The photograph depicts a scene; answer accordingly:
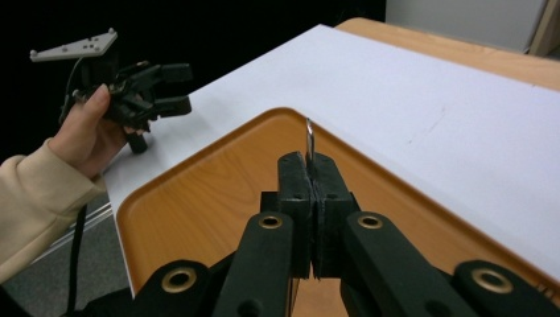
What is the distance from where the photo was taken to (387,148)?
1.076 ft

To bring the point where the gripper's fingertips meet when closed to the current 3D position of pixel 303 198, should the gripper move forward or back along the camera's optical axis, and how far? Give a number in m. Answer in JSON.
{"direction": "back", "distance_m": 0.034}

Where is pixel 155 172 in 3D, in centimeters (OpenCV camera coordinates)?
(-17.3, 2.0, 39.9)

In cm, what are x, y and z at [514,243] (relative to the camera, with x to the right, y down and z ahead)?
(18.8, 6.8, 22.7)

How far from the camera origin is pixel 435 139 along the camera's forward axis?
320mm

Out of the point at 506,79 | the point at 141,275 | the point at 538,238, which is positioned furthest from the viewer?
the point at 506,79

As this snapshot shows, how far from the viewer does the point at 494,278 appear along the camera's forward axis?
0.055 m

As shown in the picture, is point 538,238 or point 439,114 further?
point 439,114

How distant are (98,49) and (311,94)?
285 mm

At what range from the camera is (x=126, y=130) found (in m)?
0.398

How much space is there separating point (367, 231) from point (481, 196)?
10.04 inches

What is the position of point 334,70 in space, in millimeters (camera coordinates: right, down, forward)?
(92, -144, 472)

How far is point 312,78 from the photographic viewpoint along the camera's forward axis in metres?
0.472

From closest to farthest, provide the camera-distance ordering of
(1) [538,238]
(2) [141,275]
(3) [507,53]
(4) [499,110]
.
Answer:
(1) [538,238] < (2) [141,275] < (4) [499,110] < (3) [507,53]

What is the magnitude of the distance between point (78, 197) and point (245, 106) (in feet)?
0.871

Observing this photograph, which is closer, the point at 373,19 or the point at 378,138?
the point at 378,138

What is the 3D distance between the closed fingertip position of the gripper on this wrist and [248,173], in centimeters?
24.3

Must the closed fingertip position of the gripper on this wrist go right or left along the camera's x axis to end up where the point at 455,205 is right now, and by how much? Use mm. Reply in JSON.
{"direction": "right", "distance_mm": 152}

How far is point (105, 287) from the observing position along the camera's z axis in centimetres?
110.1

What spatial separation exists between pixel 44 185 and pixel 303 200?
1.341 ft

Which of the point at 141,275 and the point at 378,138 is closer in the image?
the point at 141,275

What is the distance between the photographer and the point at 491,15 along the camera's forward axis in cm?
119.6

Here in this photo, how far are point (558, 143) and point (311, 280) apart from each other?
27.5cm

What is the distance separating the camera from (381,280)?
0.175 feet

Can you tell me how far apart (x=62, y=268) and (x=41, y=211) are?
1204 mm

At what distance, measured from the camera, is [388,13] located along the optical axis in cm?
161.6

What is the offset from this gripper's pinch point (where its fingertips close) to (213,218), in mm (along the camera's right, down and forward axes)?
(-81, 60, 203)
